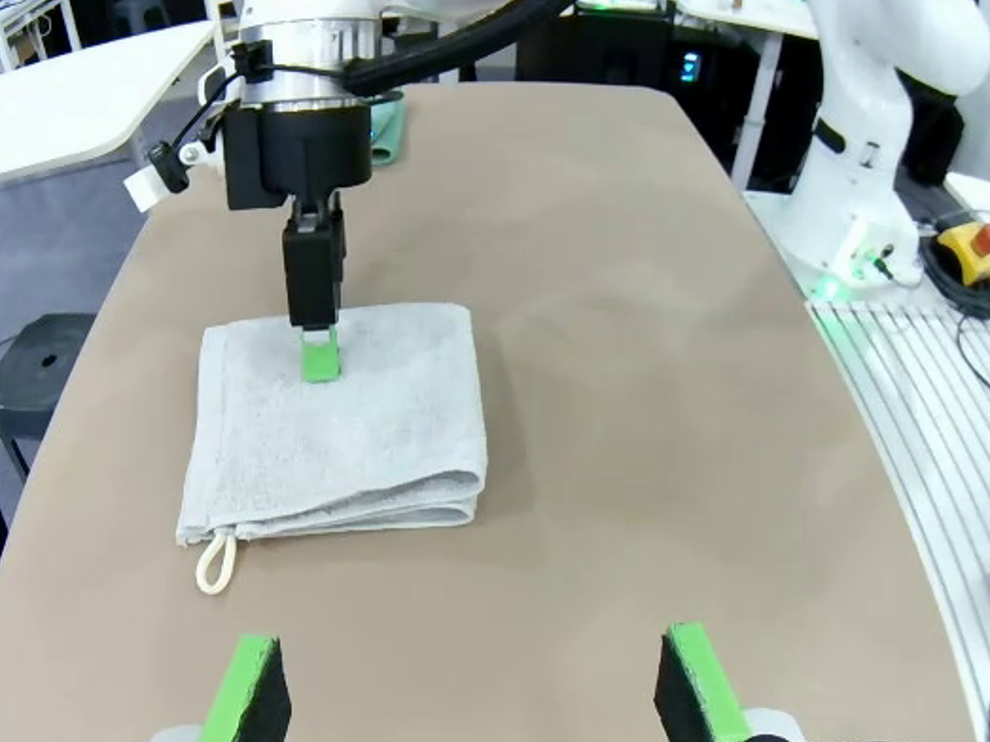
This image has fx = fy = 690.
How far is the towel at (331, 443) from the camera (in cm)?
44.2
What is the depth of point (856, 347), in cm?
69.8
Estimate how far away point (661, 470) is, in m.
0.42
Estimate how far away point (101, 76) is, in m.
0.95
